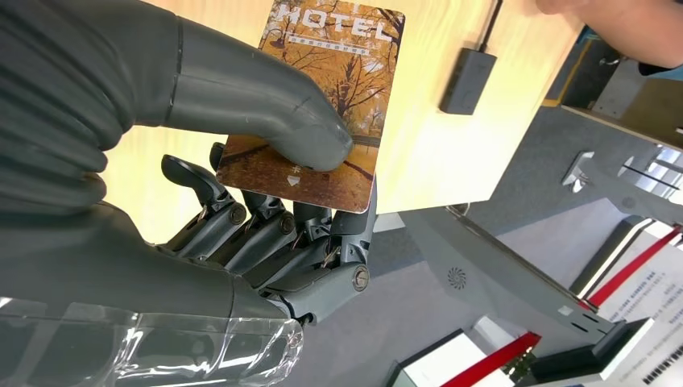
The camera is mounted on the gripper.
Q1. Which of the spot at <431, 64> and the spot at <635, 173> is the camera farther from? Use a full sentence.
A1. Of the spot at <431, 64> and the spot at <635, 173>, the more distant from the viewpoint is the spot at <635, 173>.

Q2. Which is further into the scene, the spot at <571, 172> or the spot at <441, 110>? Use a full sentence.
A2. Out of the spot at <571, 172> and the spot at <441, 110>, the one further from the camera is the spot at <571, 172>.

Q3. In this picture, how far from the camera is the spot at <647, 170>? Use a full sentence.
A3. From the viewpoint of this photo, the spot at <647, 170> is 3.80m away.

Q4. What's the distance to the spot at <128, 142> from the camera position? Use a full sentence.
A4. In this image, the depth of the spot at <128, 142> is roughly 0.24m.

